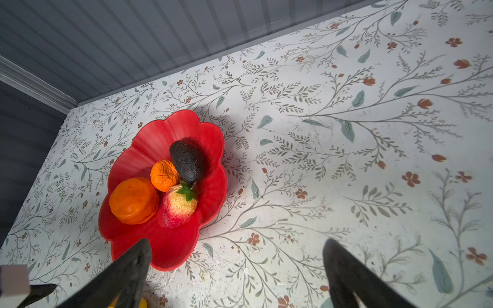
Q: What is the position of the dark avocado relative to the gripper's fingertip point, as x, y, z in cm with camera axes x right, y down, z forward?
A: [-8.0, -2.8, 18.7]
